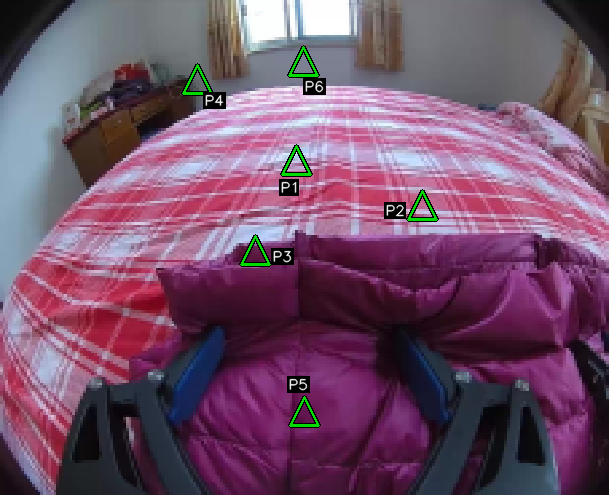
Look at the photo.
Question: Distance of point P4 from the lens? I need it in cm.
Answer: 166.6 cm

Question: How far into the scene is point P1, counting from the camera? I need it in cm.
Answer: 29.7 cm

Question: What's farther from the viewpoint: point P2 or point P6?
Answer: point P6

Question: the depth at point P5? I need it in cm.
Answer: 7.9 cm

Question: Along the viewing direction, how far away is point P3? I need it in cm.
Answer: 11.8 cm

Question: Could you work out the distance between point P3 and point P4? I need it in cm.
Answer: 246.7 cm

